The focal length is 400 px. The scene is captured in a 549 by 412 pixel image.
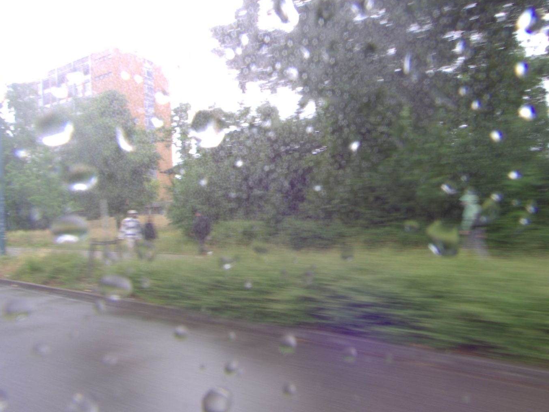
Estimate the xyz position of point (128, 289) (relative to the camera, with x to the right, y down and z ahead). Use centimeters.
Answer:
(-301, 167, 837)

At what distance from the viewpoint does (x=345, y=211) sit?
40.7ft

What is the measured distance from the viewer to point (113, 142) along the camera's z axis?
949cm

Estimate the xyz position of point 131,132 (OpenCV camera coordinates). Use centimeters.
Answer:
(-356, -174, 1036)

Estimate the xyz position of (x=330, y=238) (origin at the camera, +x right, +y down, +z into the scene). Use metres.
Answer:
(1.77, 0.99, 12.39)

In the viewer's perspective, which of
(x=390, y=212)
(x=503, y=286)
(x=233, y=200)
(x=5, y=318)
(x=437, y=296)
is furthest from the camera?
(x=233, y=200)

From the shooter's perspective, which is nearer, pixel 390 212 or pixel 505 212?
pixel 505 212

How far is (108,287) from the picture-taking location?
9.28m

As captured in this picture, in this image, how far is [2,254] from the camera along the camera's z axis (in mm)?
13204

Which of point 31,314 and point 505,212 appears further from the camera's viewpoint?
point 505,212

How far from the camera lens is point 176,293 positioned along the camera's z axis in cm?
713

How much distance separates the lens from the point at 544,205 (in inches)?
394

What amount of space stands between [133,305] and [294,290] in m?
3.70

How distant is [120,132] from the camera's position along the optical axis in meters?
10.7

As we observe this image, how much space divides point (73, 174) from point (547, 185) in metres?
12.0

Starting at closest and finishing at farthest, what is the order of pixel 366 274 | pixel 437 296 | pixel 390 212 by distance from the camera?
pixel 437 296 < pixel 366 274 < pixel 390 212

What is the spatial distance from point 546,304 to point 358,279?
2036mm

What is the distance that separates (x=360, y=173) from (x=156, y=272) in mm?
7856

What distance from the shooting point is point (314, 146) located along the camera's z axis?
1075 inches

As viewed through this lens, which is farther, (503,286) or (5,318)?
(5,318)

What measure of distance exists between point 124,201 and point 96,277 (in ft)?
85.2

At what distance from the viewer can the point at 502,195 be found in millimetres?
9776

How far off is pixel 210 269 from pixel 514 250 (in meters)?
7.41
